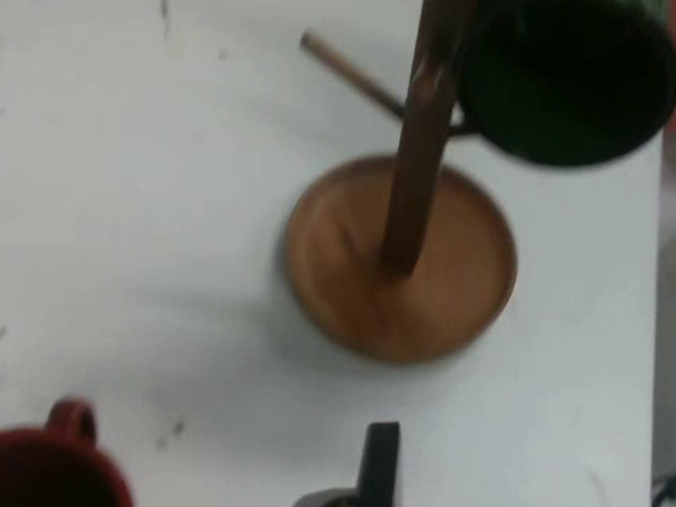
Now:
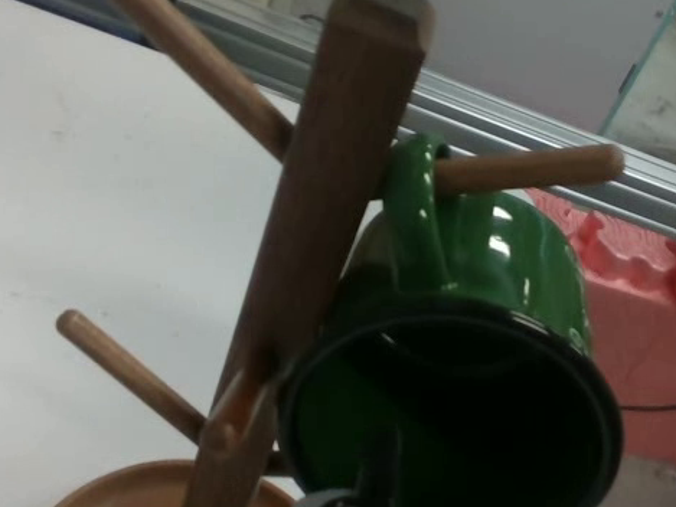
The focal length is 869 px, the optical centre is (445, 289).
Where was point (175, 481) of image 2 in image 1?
[383, 170]
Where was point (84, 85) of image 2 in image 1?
out of view
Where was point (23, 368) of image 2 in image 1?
[260, 96]
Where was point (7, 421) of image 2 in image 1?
[258, 136]
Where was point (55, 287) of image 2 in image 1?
[267, 32]
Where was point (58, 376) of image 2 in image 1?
[285, 101]
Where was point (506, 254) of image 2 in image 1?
out of view
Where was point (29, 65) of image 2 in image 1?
out of view
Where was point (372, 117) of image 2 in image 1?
out of view
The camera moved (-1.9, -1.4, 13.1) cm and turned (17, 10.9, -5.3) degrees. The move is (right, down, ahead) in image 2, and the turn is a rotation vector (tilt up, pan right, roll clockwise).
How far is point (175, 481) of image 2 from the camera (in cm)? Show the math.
Same point in image 1: (383, 170)
Lens distortion: small
Without the rotation = (383, 170) rotated by (-17, -10.9, 5.3) degrees = (211, 417)
Shift in y = 417 - 481 = -64 px
Pixels from centre = 417 - 289 = 128 px
Depth = (focal length * move down - pixels from centre * move ahead) / shift = (869 * (-1.4) - 128 * 13.1) / (-64) = (-1216.6 - 1676.8) / (-64) = -2893.4 / (-64) = 45.2 cm
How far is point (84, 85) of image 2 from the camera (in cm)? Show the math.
Same point in image 1: out of view, so can't triangulate
Depth by eye ~ 67.1 cm
